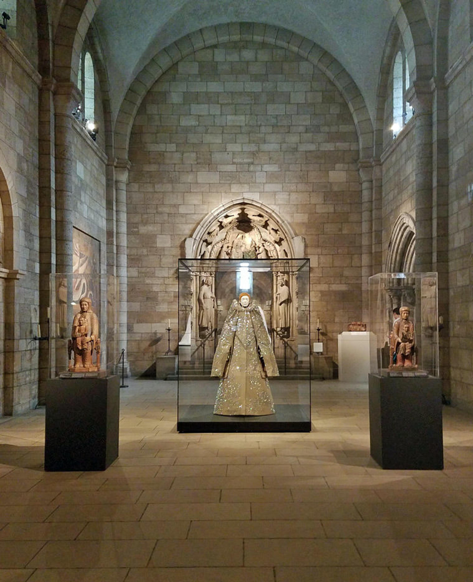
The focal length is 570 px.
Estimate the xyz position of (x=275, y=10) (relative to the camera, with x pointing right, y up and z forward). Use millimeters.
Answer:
(968, 7027, 14195)

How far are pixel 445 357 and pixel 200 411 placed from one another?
4312 millimetres

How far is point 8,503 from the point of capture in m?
4.52

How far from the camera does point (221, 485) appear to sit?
498cm

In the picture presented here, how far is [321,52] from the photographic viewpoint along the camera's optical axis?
14711 millimetres

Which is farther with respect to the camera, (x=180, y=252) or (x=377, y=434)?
(x=180, y=252)

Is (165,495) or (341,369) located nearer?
(165,495)

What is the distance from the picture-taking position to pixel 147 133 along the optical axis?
14.9m

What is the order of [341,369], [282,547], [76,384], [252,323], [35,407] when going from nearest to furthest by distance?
[282,547] < [76,384] < [252,323] < [35,407] < [341,369]

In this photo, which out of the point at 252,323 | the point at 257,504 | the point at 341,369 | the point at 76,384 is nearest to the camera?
the point at 257,504

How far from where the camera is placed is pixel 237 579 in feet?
10.5

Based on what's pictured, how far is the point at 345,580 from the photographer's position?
3.20 metres

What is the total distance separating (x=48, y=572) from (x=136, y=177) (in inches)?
491

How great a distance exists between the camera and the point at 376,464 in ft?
18.6

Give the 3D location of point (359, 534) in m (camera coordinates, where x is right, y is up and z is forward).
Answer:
(0.84, -1.65, 3.85)

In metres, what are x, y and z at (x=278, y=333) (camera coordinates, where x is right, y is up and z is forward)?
(0.74, -0.75, 9.97)

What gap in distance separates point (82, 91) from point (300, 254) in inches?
254

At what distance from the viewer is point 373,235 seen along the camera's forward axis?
14.2 m

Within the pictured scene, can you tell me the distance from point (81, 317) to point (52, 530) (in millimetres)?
2323

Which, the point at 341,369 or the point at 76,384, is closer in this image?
the point at 76,384

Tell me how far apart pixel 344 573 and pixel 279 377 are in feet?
18.6

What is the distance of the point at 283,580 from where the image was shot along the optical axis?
10.5 feet

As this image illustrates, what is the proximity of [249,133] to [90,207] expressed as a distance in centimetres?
474
